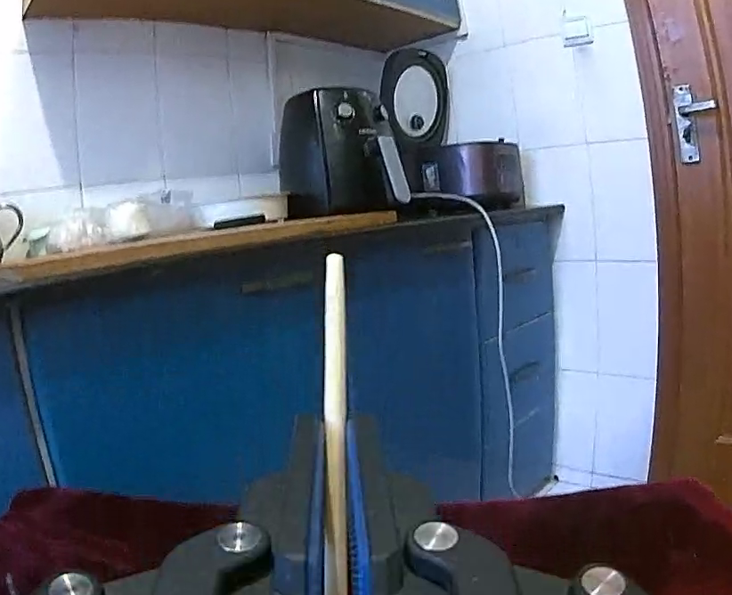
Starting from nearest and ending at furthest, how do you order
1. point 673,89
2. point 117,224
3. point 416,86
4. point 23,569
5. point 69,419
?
point 23,569
point 69,419
point 117,224
point 673,89
point 416,86

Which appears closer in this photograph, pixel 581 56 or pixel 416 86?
pixel 581 56

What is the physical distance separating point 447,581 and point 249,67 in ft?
4.500

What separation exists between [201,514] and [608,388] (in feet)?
4.005

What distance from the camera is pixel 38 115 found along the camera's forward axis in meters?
0.905

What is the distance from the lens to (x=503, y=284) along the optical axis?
3.860 ft

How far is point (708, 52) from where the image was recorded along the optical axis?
0.968 m

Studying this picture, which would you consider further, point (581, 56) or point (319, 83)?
point (319, 83)

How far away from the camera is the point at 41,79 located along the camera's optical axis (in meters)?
0.898

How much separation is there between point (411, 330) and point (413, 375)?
82 mm

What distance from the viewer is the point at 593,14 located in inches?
45.44

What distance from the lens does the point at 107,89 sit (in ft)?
3.305

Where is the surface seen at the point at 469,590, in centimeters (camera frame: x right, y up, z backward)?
(1.5, -4.1, -6.8)

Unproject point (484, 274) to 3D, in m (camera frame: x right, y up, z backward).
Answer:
(0.248, 0.047, -1.119)

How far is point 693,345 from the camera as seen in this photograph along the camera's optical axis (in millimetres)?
1133

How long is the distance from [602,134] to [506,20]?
0.415 meters

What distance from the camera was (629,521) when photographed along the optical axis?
322mm

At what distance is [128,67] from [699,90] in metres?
1.278

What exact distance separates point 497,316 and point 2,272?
946 mm

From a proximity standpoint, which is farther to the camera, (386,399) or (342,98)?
(342,98)

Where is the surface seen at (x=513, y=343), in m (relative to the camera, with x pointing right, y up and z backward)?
(0.341, -0.106, -1.228)

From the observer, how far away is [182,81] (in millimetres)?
1133

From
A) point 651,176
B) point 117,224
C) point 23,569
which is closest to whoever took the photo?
point 23,569
